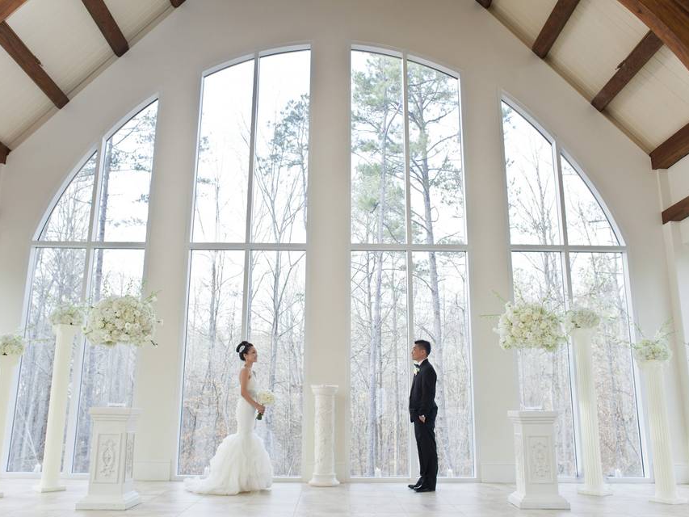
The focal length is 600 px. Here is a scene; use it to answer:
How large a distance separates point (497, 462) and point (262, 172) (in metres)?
4.67

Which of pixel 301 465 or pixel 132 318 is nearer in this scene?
pixel 132 318

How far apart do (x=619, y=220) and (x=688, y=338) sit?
1.65 meters

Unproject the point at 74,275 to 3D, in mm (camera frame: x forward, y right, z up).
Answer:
(7648, -3461, -223)

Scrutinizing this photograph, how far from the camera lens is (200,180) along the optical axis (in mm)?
8016

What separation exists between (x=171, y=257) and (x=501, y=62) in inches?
205

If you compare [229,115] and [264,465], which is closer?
[264,465]

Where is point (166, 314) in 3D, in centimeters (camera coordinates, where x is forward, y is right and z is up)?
(743, -221, -70)

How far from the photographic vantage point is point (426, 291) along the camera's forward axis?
7.64 meters

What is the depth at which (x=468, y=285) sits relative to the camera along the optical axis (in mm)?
7656

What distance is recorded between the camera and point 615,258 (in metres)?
7.87

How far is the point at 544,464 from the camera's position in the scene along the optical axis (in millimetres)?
5390

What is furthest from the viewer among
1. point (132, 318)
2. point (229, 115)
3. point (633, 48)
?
point (229, 115)

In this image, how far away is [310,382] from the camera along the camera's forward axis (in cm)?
726

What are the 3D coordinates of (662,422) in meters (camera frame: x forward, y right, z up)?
(6.01, 3.14, -1.62)

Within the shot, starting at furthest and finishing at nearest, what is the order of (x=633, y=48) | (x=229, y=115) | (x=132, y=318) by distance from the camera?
(x=229, y=115), (x=633, y=48), (x=132, y=318)

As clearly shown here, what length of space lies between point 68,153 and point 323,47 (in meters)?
3.77

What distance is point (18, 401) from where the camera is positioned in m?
7.21

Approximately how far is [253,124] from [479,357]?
4.26 metres

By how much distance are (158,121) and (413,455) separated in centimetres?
543

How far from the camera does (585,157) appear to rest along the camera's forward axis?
811 cm

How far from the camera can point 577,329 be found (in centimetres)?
635
